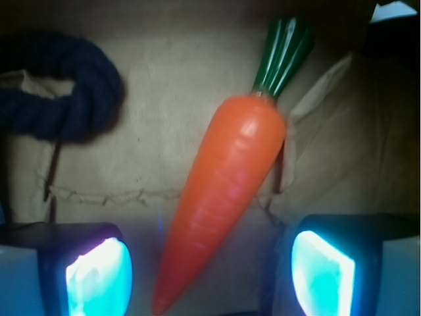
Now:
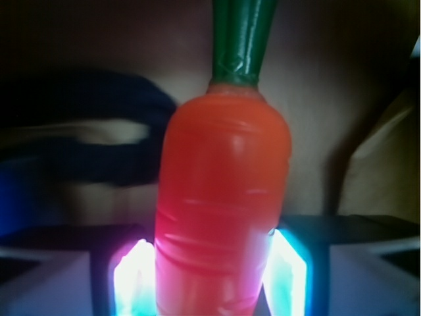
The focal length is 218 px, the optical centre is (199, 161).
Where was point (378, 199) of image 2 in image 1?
[333, 179]
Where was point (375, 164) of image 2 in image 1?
[329, 139]
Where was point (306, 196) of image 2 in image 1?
hidden
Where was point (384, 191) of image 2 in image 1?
[341, 171]
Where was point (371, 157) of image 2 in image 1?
[324, 130]
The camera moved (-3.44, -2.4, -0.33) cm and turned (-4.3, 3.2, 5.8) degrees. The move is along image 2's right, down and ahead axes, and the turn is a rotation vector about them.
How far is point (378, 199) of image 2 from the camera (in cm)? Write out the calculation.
Same point in image 1: (333, 179)
Lens distortion: too large to triangulate
Depth ~ 10.2 cm
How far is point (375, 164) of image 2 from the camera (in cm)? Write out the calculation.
Same point in image 1: (329, 139)
Lens distortion: too large to triangulate
Depth ~ 9.9 cm
